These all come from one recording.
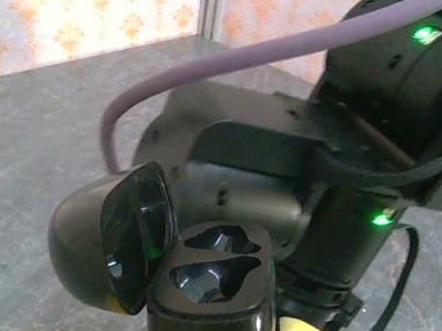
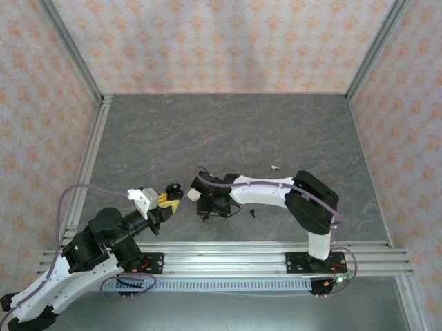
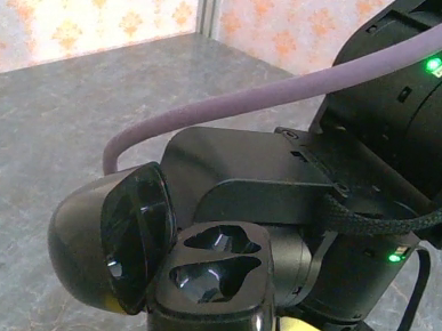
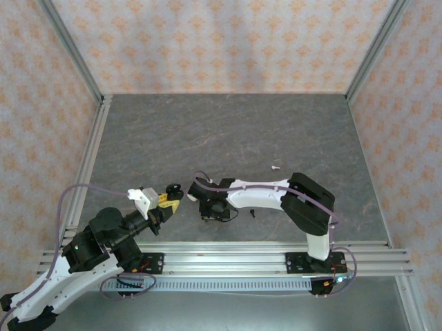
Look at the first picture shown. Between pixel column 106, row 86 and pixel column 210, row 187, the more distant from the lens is pixel column 106, row 86.
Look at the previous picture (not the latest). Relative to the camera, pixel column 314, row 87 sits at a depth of 138 mm.
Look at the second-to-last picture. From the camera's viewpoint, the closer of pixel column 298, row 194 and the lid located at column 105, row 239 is the lid located at column 105, row 239.
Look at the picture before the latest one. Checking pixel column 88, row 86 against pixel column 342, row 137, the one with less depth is pixel column 342, row 137.
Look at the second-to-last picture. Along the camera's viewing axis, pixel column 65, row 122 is 609 mm out.
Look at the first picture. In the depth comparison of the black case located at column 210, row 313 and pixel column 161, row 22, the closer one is the black case located at column 210, row 313.
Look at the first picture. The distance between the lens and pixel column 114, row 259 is 68 mm.
